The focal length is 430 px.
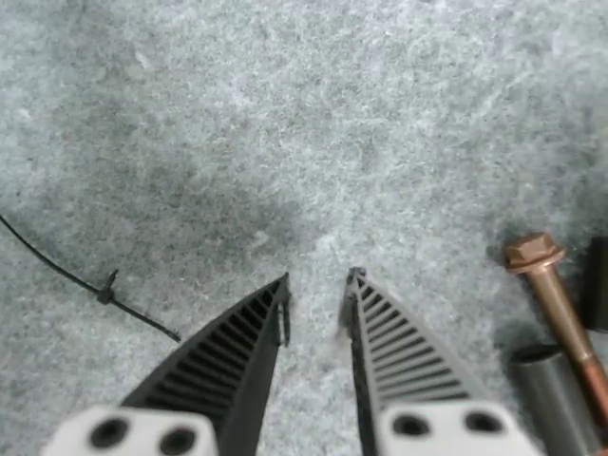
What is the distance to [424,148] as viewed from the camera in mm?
168

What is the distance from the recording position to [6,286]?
0.168 metres

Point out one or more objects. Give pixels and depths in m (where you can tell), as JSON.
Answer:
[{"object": "black cable tie", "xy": [104, 291]}, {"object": "bolt", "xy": [553, 296], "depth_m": 0.151}, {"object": "sleeve", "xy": [553, 390], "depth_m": 0.142}]

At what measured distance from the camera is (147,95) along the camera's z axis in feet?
0.576

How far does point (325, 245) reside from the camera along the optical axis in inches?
6.47

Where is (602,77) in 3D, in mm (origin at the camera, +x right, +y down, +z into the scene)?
(120, -60, 170)

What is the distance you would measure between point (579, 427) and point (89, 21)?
241mm

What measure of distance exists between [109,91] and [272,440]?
151 mm

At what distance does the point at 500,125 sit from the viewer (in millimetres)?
169

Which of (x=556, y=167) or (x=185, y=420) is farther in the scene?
(x=556, y=167)

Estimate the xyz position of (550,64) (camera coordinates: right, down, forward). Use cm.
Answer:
(9.9, -6.6, 17.2)

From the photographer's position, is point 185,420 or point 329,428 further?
point 329,428

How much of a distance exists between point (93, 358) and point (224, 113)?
107 mm

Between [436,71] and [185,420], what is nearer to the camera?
[185,420]

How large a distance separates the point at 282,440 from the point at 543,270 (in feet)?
0.364

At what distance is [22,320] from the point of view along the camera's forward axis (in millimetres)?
166

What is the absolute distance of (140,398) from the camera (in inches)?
3.30

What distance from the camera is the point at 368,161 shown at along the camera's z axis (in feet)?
0.552
